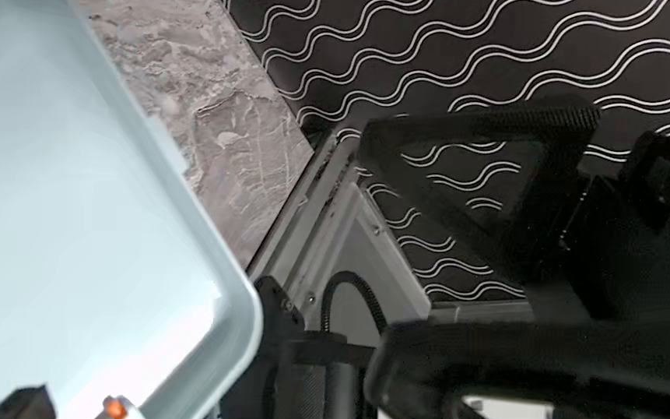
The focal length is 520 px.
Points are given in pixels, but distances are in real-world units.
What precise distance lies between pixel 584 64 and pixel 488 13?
0.092m

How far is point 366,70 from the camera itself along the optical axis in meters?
0.557

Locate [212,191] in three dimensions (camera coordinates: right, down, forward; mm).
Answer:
(-113, -18, 477)

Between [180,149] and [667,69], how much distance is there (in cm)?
41.4

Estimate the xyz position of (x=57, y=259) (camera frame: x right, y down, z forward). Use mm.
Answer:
(-146, 24, 272)

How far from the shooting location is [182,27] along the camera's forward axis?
0.473 m

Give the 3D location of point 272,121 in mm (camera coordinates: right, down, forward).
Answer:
(-69, -92, 557)

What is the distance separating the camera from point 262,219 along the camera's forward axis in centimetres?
52.7

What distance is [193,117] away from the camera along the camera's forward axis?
471mm

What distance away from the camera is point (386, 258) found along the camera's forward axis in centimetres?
69.2

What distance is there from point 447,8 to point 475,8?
26 mm

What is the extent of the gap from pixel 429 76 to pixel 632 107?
18.0cm

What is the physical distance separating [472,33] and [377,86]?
0.121 meters

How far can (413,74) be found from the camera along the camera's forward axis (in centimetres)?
53.7

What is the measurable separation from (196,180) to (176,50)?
0.377 ft

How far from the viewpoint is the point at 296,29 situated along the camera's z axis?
0.560 metres

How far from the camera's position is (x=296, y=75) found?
1.981 ft

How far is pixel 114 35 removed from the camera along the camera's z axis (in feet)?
1.352
